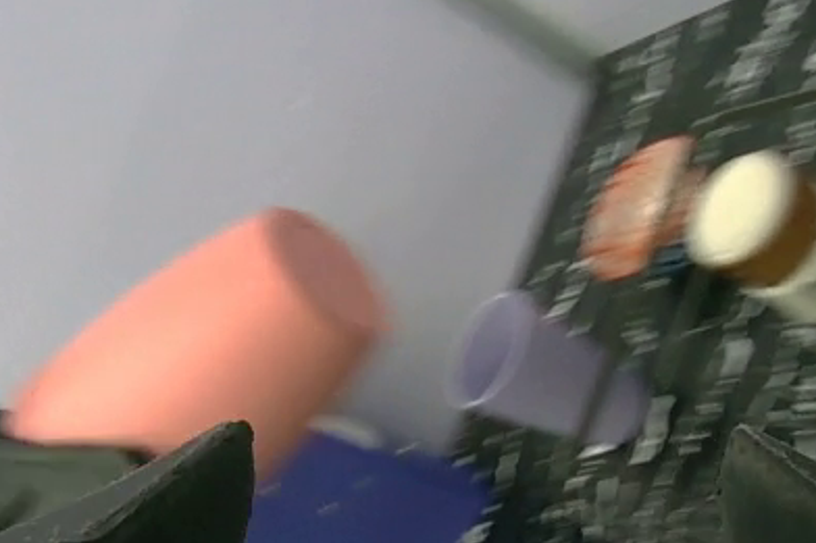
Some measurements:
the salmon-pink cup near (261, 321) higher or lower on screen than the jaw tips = higher
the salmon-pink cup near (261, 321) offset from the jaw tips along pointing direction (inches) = 2.3
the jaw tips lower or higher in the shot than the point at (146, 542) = higher
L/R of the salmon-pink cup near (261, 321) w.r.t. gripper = left
